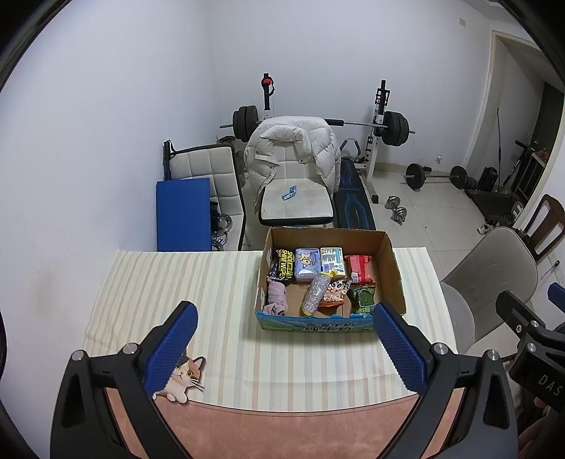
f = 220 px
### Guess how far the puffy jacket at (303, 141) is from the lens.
125.0 centimeters

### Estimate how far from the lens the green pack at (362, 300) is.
50.3 centimeters

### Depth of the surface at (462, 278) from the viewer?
78.5 centimeters

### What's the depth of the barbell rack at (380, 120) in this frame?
159.6 centimeters

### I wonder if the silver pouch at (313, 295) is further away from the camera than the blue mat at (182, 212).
No

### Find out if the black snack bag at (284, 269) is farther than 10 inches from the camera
Yes

